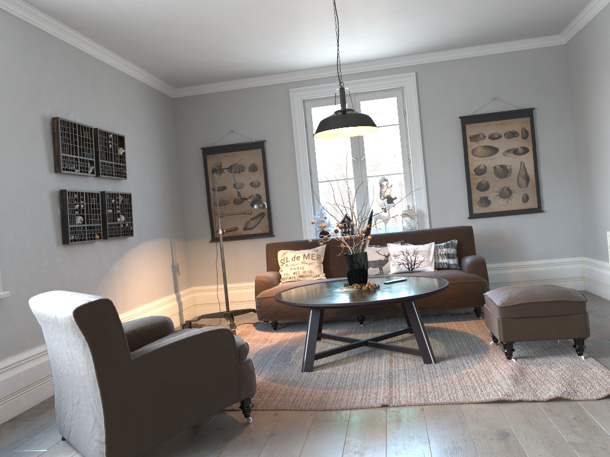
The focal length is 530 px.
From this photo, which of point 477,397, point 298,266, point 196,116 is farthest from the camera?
point 196,116

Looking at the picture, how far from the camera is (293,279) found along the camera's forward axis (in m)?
5.31

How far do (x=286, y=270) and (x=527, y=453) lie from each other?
3.39 meters

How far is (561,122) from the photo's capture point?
5.69 meters

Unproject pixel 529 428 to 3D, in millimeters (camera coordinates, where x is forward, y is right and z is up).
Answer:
(2405, 1021, -928)

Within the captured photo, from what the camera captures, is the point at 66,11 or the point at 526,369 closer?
the point at 526,369

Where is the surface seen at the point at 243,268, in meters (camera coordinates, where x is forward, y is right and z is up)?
(6.29, -0.73, -0.51)

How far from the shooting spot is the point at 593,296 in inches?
208

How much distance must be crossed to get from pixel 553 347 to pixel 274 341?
2198 mm

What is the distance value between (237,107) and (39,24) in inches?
103

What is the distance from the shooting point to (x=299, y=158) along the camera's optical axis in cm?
613

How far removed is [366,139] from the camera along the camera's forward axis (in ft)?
19.9

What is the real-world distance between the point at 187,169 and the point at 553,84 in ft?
13.9

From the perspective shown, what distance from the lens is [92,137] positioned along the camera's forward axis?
14.4 feet

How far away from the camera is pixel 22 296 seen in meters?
3.50

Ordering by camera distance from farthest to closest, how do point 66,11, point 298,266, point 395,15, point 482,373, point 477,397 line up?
point 298,266, point 395,15, point 66,11, point 482,373, point 477,397

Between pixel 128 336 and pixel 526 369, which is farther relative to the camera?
pixel 526 369

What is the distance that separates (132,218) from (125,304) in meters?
0.80

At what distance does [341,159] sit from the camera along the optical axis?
612 centimetres

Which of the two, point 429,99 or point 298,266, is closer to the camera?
point 298,266

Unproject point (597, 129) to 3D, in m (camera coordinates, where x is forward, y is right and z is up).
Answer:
(5.05, 2.79, 0.92)

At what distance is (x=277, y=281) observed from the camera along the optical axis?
5.30m

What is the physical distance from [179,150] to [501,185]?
12.3ft
